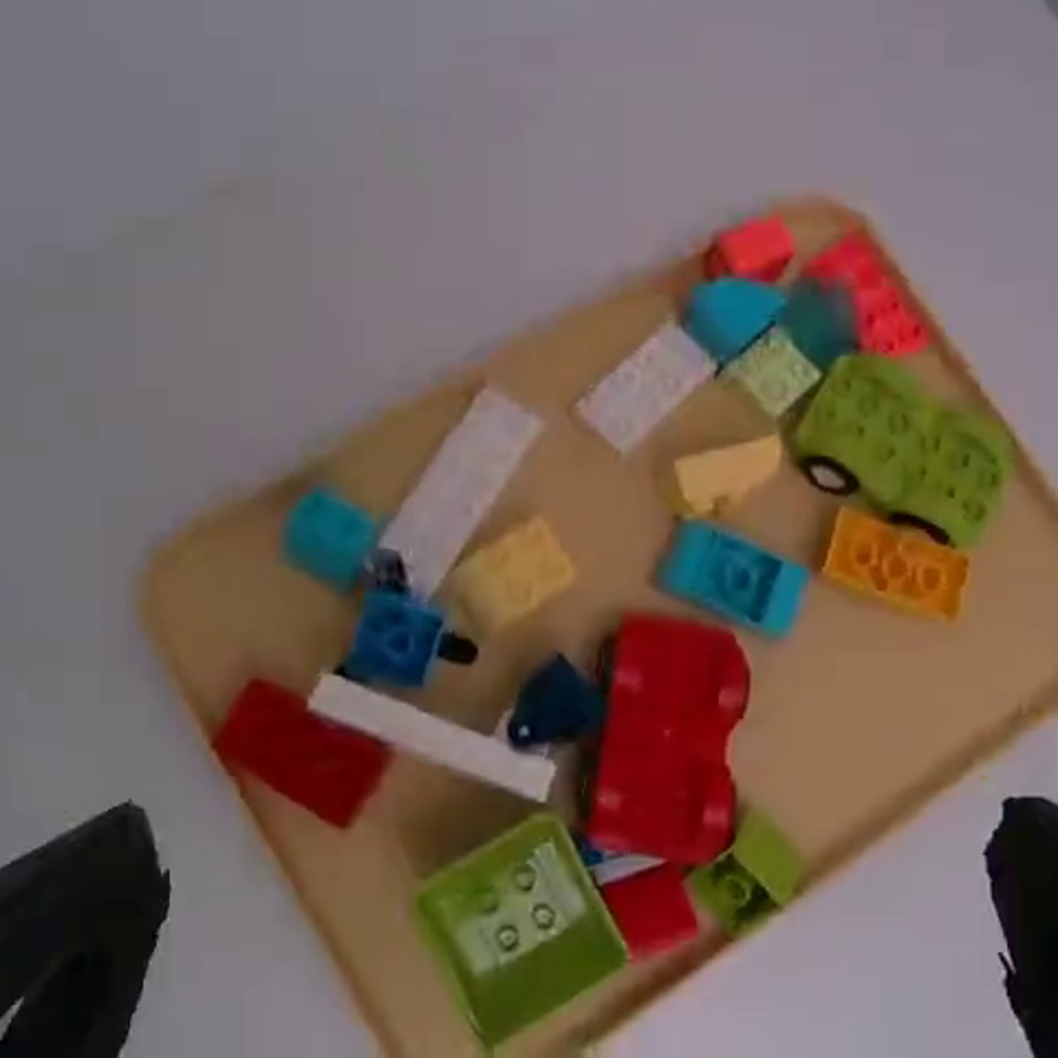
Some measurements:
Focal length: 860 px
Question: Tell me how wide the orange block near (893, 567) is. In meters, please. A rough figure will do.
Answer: 0.04 meters.

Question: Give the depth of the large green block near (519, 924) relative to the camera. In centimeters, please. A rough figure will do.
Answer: 34 centimeters.

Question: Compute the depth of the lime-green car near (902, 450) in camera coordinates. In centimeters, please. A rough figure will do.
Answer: 39 centimeters.

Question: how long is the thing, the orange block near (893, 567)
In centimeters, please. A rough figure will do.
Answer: 7 centimeters.

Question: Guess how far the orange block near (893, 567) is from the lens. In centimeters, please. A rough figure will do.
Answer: 38 centimeters.

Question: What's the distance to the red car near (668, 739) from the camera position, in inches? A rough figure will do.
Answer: 14 inches.

